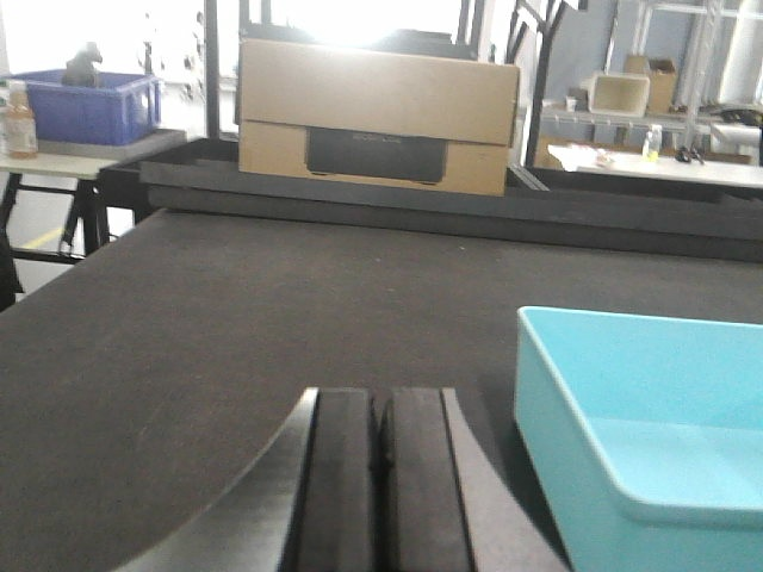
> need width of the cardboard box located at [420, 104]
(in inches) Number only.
8.2
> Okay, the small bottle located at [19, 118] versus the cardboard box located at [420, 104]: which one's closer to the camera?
cardboard box
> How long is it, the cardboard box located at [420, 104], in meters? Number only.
0.454
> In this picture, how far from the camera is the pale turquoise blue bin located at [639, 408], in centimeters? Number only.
52.4
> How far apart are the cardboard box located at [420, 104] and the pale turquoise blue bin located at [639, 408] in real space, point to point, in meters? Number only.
0.616
